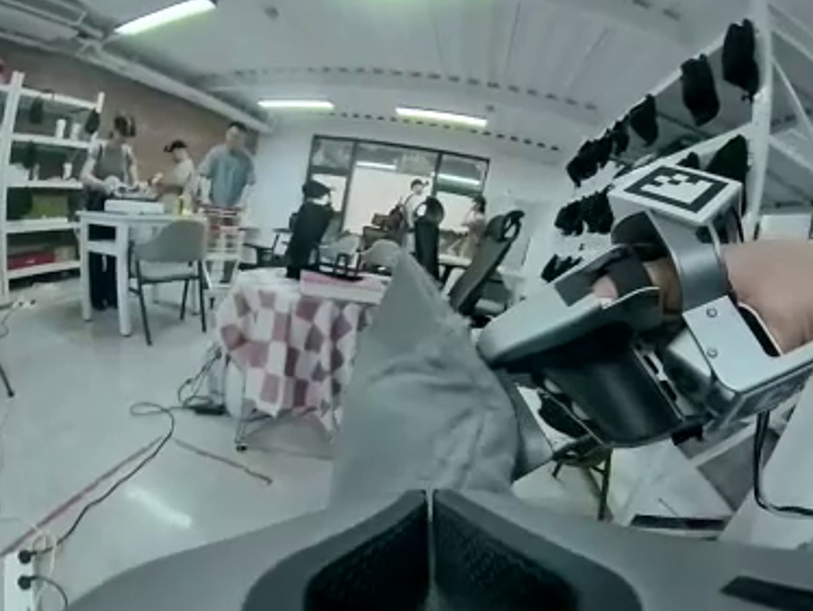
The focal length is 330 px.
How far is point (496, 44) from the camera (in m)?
2.491
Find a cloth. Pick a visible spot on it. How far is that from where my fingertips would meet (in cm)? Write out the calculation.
Where the fingertips would meet: pixel (443, 487), depth: about 11.0 cm
Cloth: pixel (292, 342), depth: about 90.2 cm
Forward = object depth - fingertip depth = 90.2 - 11.0 = 79.2 cm
Right of the fingertips: about -37.4 cm
Down from the fingertips: about -3.6 cm
Distance = sqrt(forward^2 + right^2 + down^2) = sqrt(79.2^2 + (-37.4)^2 + (-3.6)^2) = 87.7 cm
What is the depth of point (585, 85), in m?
2.796
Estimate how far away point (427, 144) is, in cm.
447.8
